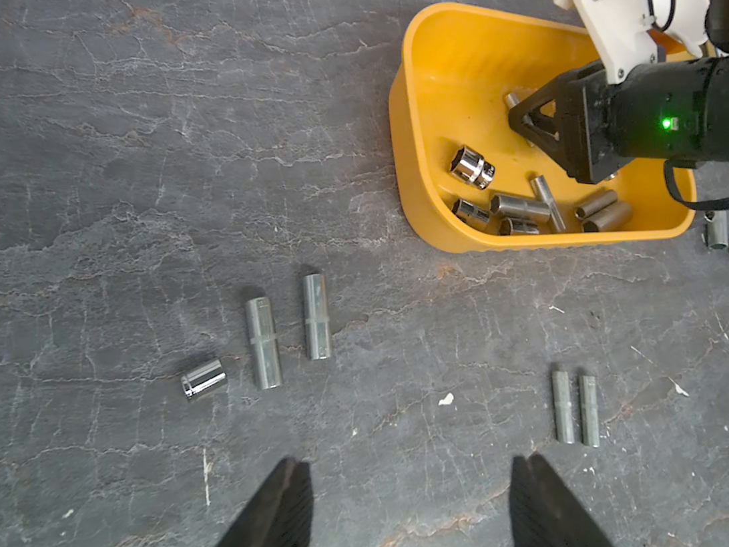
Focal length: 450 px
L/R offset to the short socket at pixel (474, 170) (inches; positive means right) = 2.0
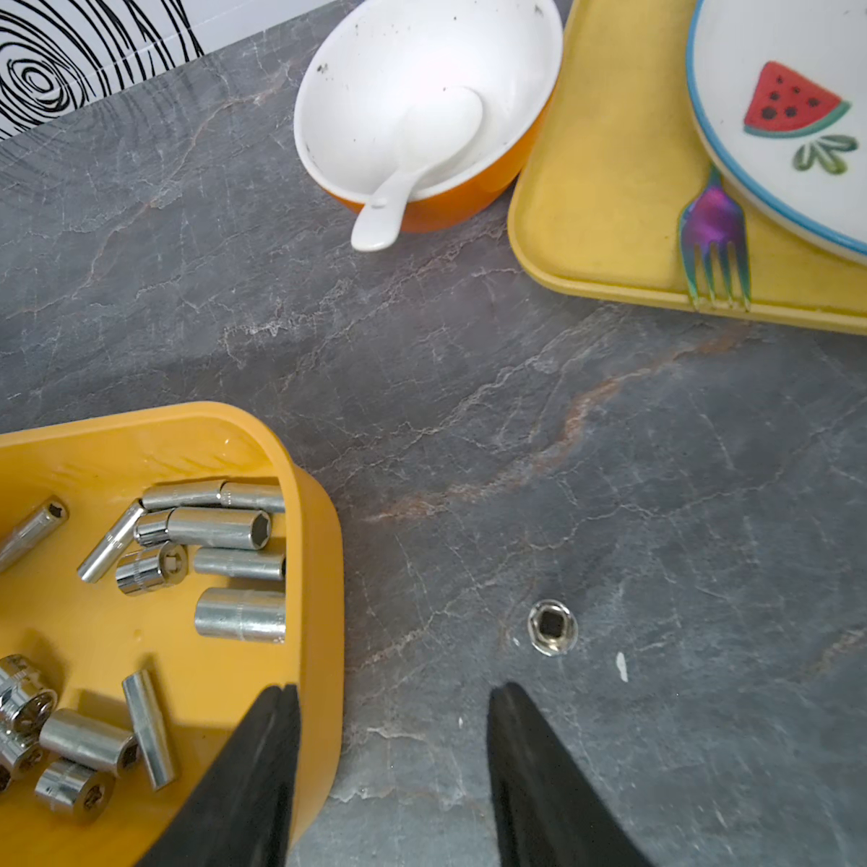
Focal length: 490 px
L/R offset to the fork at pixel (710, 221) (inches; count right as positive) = 5.1
